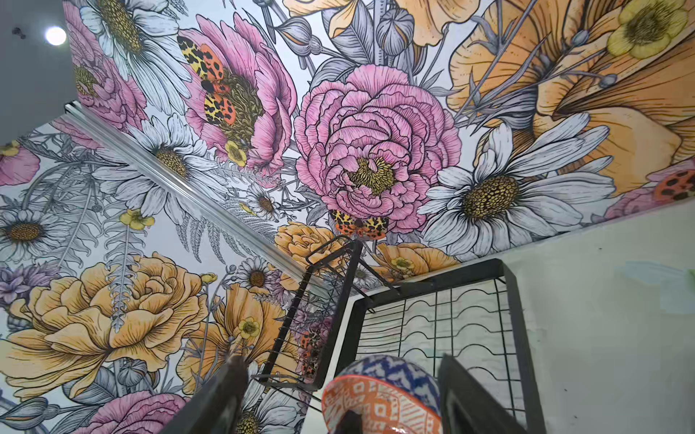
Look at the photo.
(1) How far is the spot at (317, 38) from where the picture was taken, in cm?
Solution: 37.7 centimetres
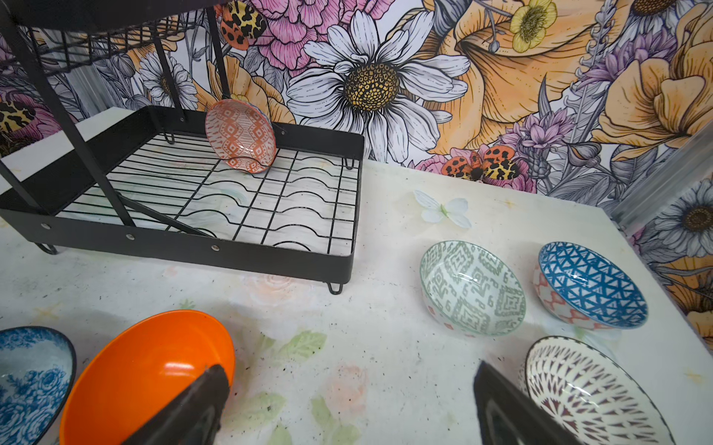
(2) How far is the dark blue bowl at (590, 283) from where the picture was taken, in cm?
Solution: 34.4 centimetres
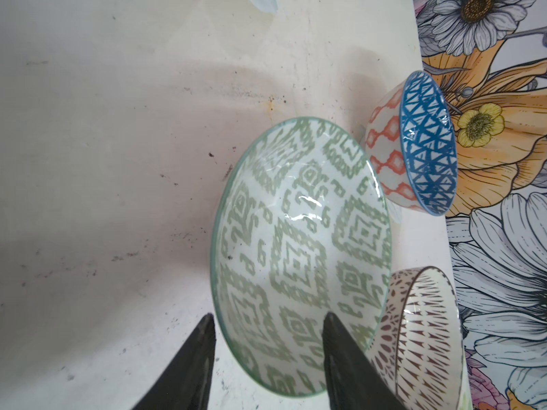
(3) How far is the spot at (324, 146) from where the picture was taken, in cm?
Solution: 13.0 centimetres
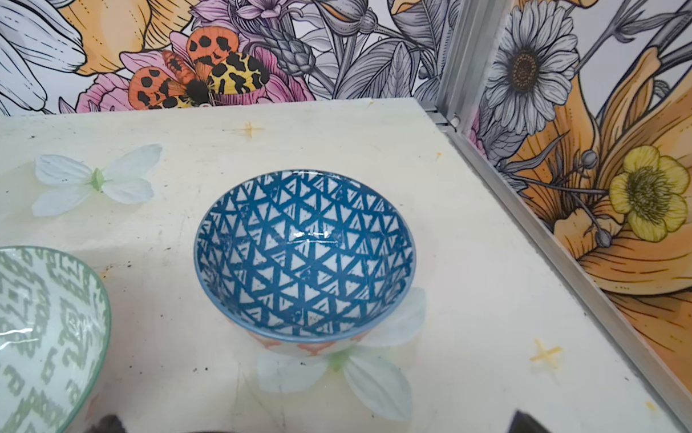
(4) How far is the dark blue geometric bowl at (304, 252) from where the picture was taken, in cm?
Solution: 25.3 centimetres
